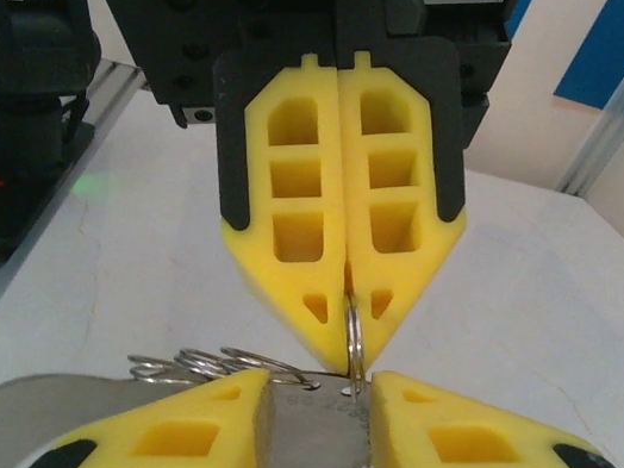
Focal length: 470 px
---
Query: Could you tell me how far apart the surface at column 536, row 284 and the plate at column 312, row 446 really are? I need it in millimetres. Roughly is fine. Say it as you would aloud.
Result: Three hundred thirty-seven millimetres
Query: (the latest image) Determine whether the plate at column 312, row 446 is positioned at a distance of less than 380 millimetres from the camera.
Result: Yes
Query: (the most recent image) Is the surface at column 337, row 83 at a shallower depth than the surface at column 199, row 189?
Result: Yes
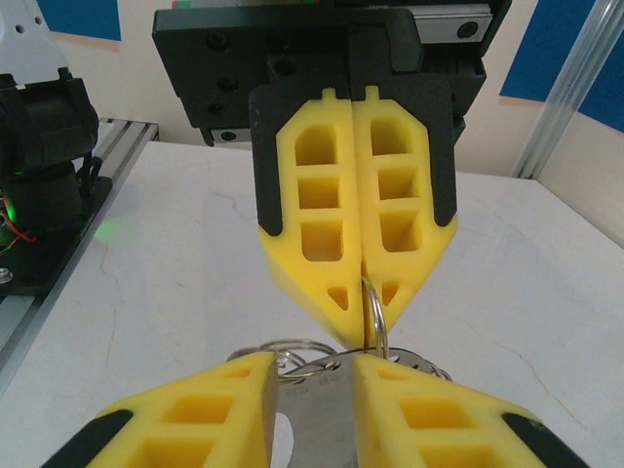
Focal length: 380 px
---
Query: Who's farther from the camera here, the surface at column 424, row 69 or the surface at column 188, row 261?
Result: The surface at column 188, row 261
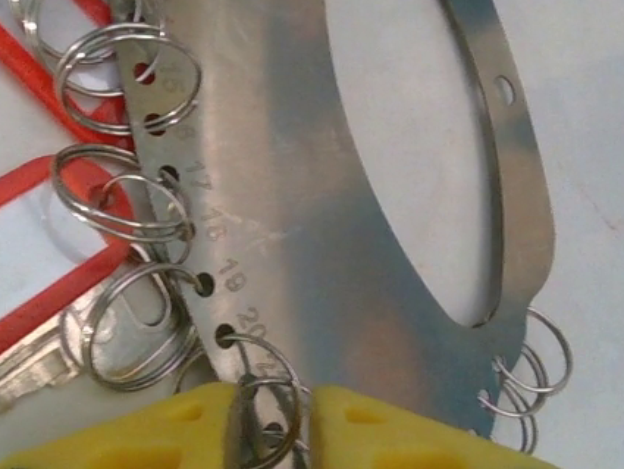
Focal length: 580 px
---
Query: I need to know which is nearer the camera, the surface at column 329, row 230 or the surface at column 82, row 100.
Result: The surface at column 82, row 100
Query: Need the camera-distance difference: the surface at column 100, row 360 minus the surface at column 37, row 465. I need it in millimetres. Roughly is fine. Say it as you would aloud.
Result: Twenty-nine millimetres
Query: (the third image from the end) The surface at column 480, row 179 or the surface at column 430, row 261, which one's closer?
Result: The surface at column 430, row 261
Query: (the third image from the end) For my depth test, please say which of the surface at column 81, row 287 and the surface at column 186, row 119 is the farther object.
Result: The surface at column 81, row 287
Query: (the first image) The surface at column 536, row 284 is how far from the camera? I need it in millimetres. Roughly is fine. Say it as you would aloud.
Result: Four hundred ninety-one millimetres
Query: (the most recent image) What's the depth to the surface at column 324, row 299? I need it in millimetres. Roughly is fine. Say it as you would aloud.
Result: One hundred nineteen millimetres
